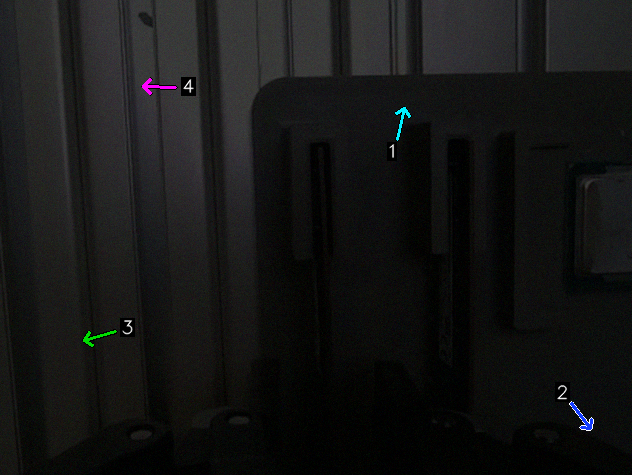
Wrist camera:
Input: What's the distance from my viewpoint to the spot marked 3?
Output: 17.5 centimetres
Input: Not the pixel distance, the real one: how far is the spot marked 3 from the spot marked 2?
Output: 16.1 centimetres
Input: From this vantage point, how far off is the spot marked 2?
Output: 19.0 centimetres
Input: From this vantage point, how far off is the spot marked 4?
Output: 16.8 centimetres
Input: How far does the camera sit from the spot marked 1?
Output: 16.9 centimetres
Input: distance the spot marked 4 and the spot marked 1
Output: 7.7 centimetres
